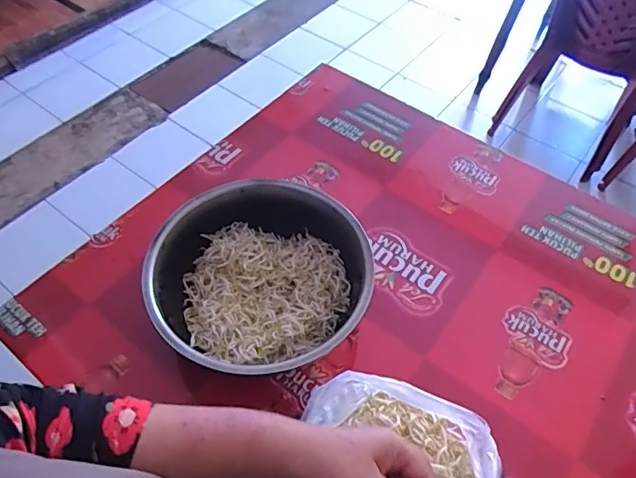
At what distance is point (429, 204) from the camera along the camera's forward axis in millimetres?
849

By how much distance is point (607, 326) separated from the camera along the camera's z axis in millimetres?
719

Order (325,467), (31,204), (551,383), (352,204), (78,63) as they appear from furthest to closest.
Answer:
(78,63), (31,204), (352,204), (551,383), (325,467)

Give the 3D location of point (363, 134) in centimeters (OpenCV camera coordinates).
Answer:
(8.7, -20.1, 94.0)

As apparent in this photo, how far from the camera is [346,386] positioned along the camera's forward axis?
0.586 metres

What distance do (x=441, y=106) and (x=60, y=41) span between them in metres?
1.743

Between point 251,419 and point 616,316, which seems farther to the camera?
point 616,316

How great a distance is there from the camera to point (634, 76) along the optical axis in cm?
161.2

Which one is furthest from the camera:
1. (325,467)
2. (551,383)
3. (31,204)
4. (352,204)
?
(31,204)

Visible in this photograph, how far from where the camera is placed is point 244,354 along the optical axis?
63.5 centimetres

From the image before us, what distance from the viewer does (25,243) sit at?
1774 millimetres

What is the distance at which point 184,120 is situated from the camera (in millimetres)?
1995

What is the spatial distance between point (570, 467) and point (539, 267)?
11.66 inches

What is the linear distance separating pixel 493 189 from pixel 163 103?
190.0 centimetres

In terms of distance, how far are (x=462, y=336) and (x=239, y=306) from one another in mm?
324

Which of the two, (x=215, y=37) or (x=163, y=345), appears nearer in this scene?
(x=163, y=345)

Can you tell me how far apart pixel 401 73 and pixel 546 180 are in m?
1.463

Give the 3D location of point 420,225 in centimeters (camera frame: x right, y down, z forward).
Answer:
(17.2, -2.2, 82.3)

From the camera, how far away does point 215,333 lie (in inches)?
25.94

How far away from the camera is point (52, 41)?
7.358 feet

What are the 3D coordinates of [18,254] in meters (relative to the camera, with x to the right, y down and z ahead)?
(-1.097, 0.056, 1.770)

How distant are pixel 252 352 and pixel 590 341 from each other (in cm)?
48.5

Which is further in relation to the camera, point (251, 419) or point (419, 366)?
point (419, 366)
